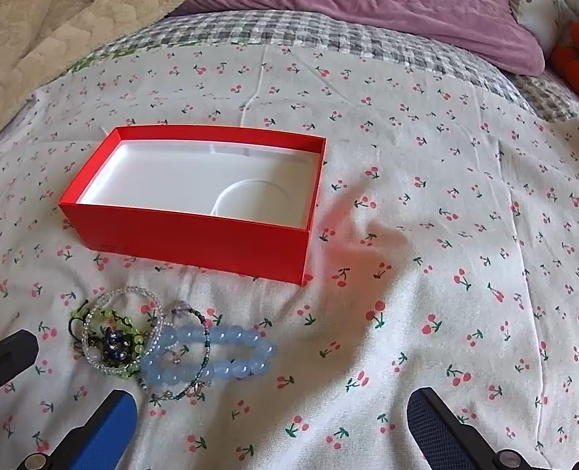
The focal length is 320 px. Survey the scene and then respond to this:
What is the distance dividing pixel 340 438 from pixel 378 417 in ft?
0.09

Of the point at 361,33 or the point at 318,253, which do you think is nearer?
the point at 318,253

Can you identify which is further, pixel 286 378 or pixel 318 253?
pixel 318 253

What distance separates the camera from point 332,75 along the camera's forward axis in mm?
373

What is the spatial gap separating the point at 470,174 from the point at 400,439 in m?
0.26

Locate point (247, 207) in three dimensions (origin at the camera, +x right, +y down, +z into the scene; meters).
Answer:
(-0.028, -0.019, 0.215)

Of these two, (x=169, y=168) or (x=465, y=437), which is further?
(x=169, y=168)

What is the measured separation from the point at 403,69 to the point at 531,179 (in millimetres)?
210

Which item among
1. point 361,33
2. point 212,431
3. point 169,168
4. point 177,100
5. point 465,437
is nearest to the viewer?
point 465,437

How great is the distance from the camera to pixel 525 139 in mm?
337

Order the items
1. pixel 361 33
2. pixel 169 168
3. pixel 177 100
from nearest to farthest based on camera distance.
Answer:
1. pixel 169 168
2. pixel 177 100
3. pixel 361 33

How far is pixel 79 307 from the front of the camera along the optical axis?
0.647 ft

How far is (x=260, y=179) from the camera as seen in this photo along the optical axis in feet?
0.75

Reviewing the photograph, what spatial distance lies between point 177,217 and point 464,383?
20.8 centimetres

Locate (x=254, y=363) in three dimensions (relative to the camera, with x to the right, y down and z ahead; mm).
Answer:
(-21, 77, 185)

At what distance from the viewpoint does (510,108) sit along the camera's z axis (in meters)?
0.36

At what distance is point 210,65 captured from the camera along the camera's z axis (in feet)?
1.25

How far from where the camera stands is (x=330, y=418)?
6.26 inches

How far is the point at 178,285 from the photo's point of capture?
211 mm

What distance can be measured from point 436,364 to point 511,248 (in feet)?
0.47

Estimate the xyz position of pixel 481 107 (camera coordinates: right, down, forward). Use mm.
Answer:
(251, -182, 355)

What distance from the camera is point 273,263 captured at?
20.3 cm

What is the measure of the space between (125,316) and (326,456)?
158mm
